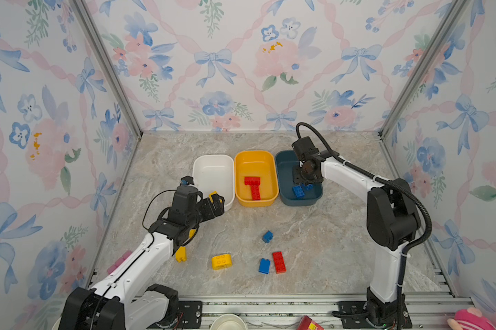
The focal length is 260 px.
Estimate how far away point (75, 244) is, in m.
0.811
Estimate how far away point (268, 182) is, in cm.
104.9
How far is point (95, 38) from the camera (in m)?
0.885
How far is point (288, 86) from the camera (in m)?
1.072
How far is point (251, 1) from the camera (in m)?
0.837
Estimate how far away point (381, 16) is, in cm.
86.6
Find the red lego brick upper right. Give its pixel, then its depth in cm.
(248, 180), 102.2 cm
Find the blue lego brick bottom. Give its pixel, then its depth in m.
(264, 268), 0.836 m
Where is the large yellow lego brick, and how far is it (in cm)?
(223, 261), 82.1 cm
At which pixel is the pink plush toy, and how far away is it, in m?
(472, 326), 0.683 m
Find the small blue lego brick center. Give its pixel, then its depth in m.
(268, 235), 0.890 m
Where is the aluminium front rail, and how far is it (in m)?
(267, 318), 0.756 m
